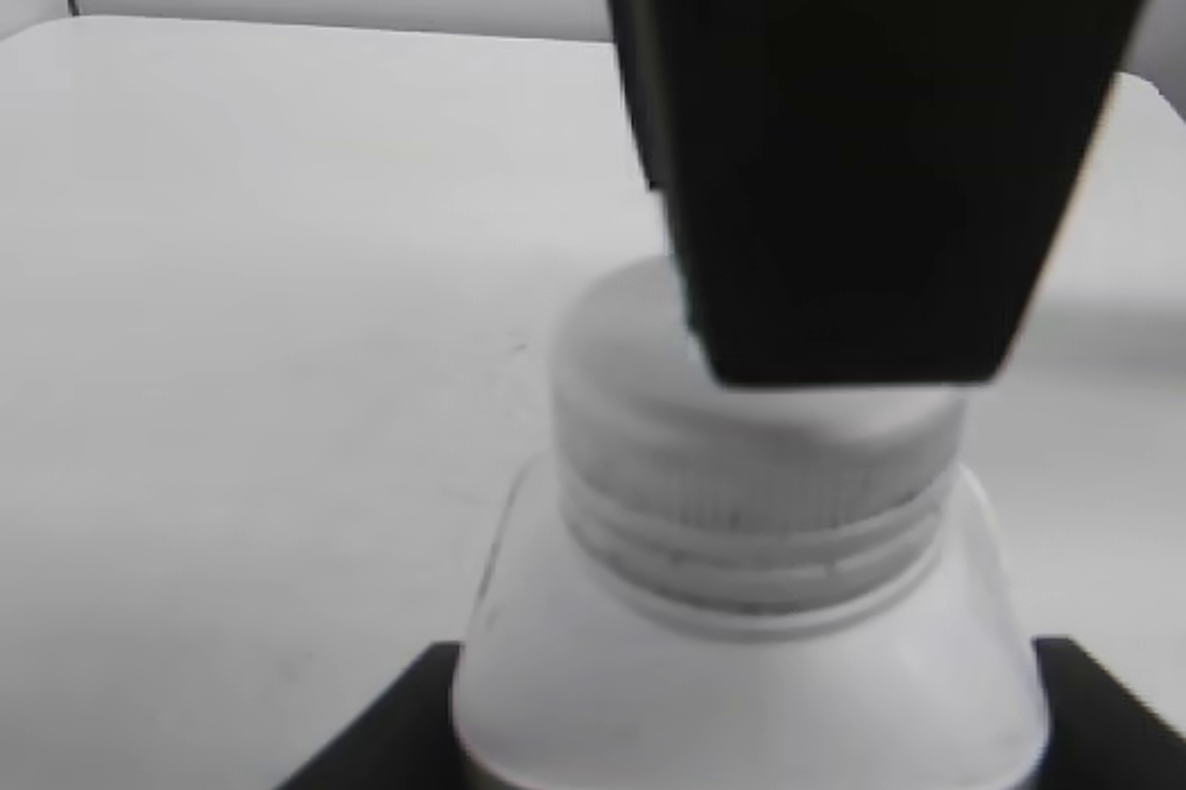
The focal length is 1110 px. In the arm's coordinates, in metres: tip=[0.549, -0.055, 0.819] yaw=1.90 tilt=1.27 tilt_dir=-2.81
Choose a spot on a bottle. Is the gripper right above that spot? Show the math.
Bottle: at (748, 752)
Spot straight below the gripper: (749, 726)
Offset right in the image ≈ 0.000 m
Offset up in the image ≈ -0.017 m
Image right, in the arm's axes = (cos(yaw), sin(yaw)) = (cos(1.90), sin(1.90)) = (-0.323, 0.946)
Image up, in the arm's axes = (-sin(yaw), cos(yaw)) = (-0.946, -0.323)
Move = offset right × image right + offset up × image up = 0.000 × (-0.323, 0.946) + (-0.017) × (-0.946, -0.323) = (0.016, 0.005) m
Target = tip + move = (0.549, -0.055) + (0.016, 0.005) = (0.565, -0.050) m
Distance to move = √(0.016² + 0.005²) = 0.017 m
Lined up (within 0.02 m)? 0.017 < 0.02, so yes
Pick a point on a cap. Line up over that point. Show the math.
Cap: at (748, 460)
Spot straight below the gripper: (749, 726)
Offset right in the image ≈ -0.001 m
Offset up in the image ≈ -0.007 m, after correcting for the viewing angle (in raw pixels, the point is above the landing spot)
Image right, in the arm's axes = (cos(yaw), sin(yaw)) = (cos(1.90), sin(1.90)) = (-0.323, 0.946)
Image up, in the arm's axes = (-sin(yaw), cos(yaw)) = (-0.946, -0.323)
Move = offset right × image right + offset up × image up = -0.001 × (-0.323, 0.946) + (-0.007) × (-0.946, -0.323) = (0.007, 0.001) m
Target = tip + move = (0.549, -0.055) + (0.007, 0.001) = (0.556, -0.054) m
Distance to move = √(0.007² + 0.001²) = 0.007 m
Lined up already (within 0.02 m)? 0.007 < 0.02, so yes
